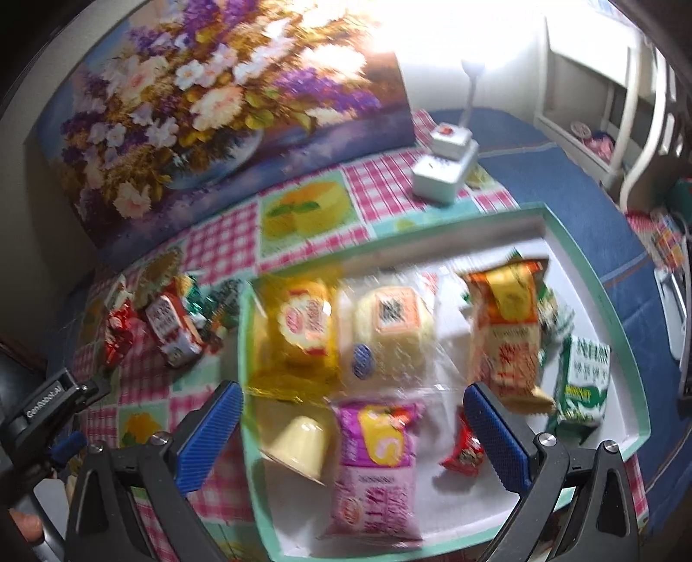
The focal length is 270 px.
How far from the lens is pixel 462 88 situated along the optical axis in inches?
13.36

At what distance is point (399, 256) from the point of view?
0.226m

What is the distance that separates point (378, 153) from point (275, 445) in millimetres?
359

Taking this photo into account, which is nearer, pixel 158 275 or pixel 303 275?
pixel 303 275

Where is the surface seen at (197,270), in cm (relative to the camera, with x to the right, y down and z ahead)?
(-19.4, -4.2, 29.7)

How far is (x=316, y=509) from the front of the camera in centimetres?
14.8

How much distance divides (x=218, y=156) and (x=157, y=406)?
12.76 inches

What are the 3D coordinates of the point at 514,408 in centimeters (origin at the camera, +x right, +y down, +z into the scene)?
(10.0, 6.4, 13.1)

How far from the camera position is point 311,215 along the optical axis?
11.43 inches

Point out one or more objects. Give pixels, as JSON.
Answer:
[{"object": "tray", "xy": [623, 346]}]

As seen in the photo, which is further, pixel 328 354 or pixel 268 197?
pixel 268 197

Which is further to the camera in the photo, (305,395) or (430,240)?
(430,240)

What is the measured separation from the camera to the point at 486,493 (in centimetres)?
12.8

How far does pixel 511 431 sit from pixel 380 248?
0.176 metres

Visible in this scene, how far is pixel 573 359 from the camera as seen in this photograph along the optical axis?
13.1 centimetres

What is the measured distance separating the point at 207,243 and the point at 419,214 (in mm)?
273

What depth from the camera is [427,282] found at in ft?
0.554

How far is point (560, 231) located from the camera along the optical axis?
0.591 feet
